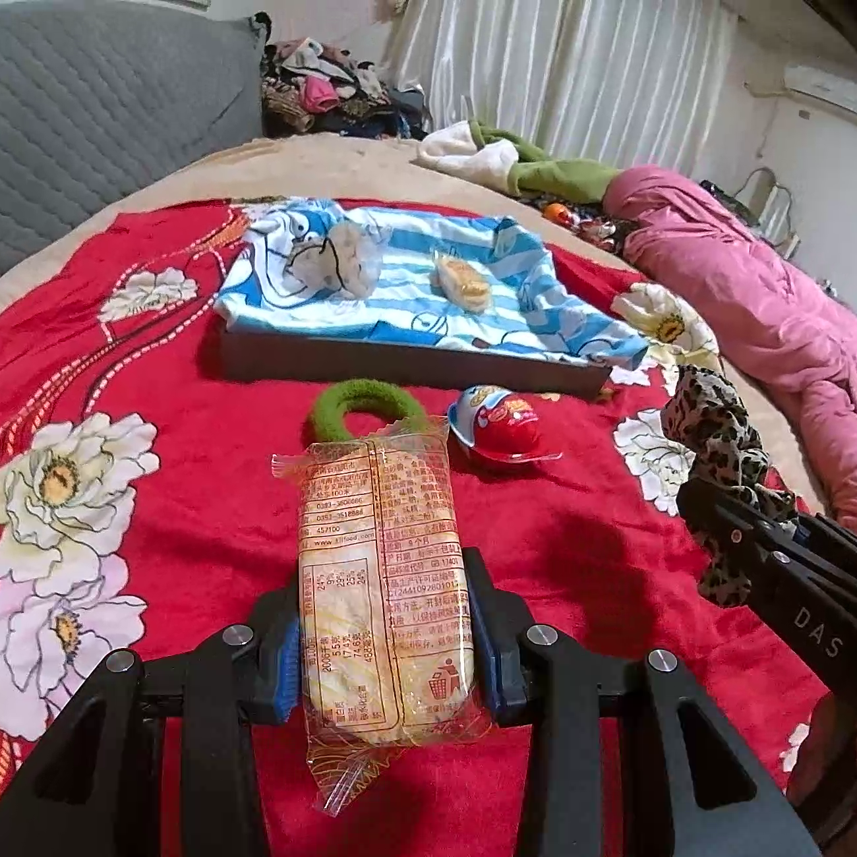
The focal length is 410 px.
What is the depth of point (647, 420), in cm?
28.8
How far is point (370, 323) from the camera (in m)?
0.270
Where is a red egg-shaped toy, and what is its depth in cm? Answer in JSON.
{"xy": [490, 420], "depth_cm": 22.5}
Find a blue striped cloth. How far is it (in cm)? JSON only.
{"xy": [531, 320], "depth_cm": 38.2}
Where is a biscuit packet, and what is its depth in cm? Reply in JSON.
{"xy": [384, 608], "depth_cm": 8.2}
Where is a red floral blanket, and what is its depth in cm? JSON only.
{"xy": [80, 495], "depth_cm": 17.5}
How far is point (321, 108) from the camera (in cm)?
119.9
